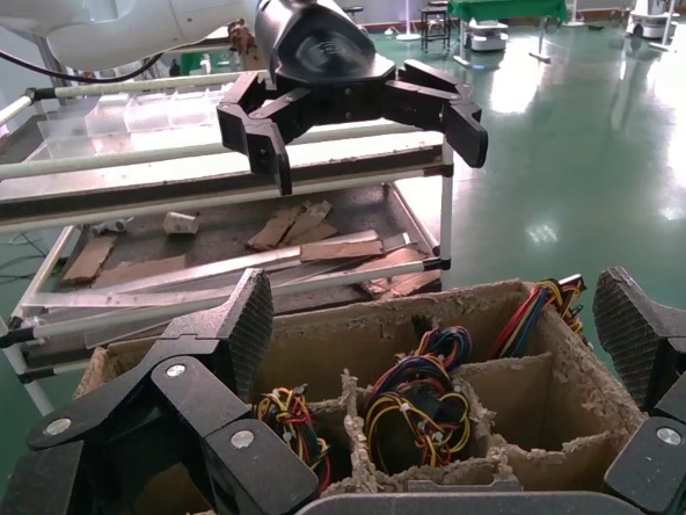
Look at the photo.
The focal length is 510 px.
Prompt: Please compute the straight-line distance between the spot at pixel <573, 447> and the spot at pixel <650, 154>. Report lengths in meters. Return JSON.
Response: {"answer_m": 3.128}

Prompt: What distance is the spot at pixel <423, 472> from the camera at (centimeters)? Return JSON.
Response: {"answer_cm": 33.7}

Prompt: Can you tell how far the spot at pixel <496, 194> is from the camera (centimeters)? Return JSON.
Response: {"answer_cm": 260.7}

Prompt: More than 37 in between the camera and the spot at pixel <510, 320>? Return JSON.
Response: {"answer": false}

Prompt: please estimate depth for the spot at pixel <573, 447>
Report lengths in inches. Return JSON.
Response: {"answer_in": 13.5}

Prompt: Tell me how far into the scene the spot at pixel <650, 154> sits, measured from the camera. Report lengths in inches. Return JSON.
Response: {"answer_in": 112.6}

